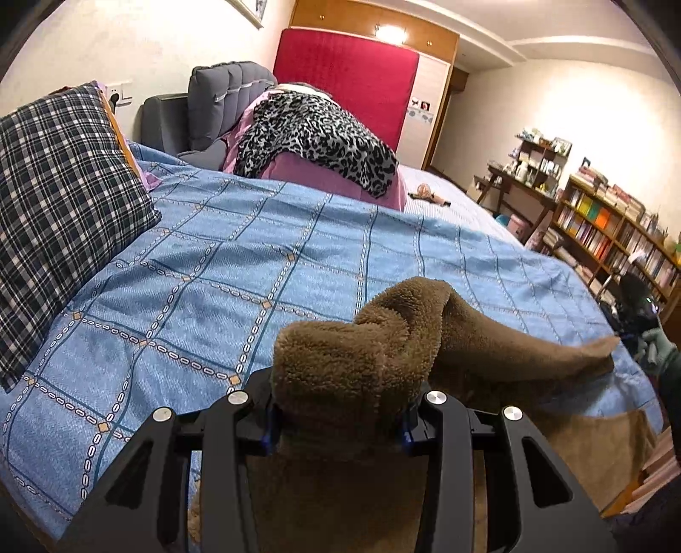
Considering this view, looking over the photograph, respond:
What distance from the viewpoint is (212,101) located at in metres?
0.862

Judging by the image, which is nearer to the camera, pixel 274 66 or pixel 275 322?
pixel 275 322

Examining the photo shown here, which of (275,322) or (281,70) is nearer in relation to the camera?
(275,322)

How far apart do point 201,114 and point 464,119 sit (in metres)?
4.985

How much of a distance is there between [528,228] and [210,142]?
306.5cm

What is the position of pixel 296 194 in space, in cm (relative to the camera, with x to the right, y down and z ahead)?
(-9.9, -21.5, 62.7)

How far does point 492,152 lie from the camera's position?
3.203 meters

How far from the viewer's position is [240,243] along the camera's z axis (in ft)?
1.379

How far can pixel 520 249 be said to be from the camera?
29.58 inches

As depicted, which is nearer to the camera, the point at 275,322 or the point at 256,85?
the point at 275,322

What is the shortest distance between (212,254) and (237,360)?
0.189 m

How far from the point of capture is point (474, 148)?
3.677 meters

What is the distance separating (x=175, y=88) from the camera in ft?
2.599

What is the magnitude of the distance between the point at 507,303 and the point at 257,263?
54.5 centimetres

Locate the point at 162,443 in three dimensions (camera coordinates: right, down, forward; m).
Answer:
(-0.046, 0.044, 0.049)

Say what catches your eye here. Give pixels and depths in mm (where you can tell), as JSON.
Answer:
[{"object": "blue patterned bedspread", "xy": [256, 264], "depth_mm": 415}, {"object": "plaid pillow", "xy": [55, 221]}, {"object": "red headboard", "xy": [349, 81], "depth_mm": 2563}]

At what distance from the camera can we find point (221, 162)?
1052 mm

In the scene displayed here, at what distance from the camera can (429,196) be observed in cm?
158.5
